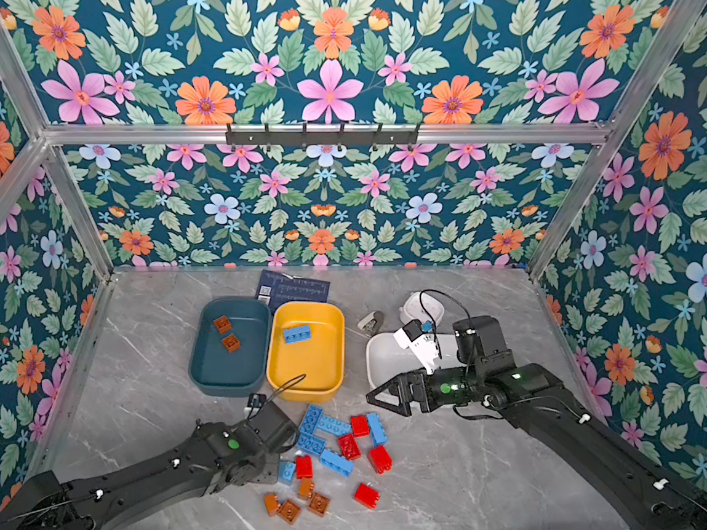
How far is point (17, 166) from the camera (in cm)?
86.5
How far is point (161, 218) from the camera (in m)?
1.136
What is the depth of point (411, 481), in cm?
87.4
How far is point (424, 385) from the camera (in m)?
0.691
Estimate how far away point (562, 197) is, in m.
1.085
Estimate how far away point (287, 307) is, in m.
1.062
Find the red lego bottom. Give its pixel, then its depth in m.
(365, 494), 0.847 m
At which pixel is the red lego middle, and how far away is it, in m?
(350, 449), 0.899 m
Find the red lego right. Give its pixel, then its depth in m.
(383, 462), 0.883 m
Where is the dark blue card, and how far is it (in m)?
(275, 288), 1.166 m
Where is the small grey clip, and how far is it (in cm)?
(371, 322), 107.8 cm
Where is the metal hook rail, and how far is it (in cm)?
(237, 134), 93.0 cm
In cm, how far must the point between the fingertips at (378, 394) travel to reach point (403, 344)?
10.5
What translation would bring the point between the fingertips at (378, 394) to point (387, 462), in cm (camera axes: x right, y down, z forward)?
3.4, 14.9, 9.3
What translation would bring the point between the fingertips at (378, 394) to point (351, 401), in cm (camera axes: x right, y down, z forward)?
-2.4, 5.1, 19.4
